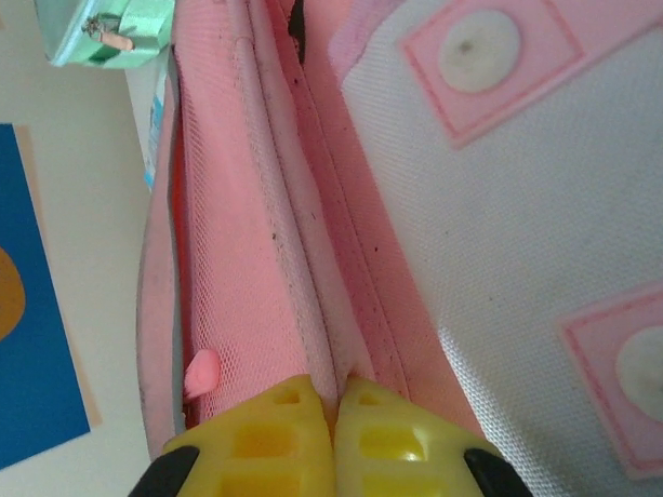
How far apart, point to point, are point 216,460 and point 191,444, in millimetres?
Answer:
approximately 6 mm
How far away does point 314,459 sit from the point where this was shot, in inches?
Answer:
approximately 2.4 in
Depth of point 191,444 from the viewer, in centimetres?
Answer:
approximately 6.4 cm
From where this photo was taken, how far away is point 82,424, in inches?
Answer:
approximately 21.9 in
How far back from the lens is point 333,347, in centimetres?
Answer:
approximately 8.5 cm
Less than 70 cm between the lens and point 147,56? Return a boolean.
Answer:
true
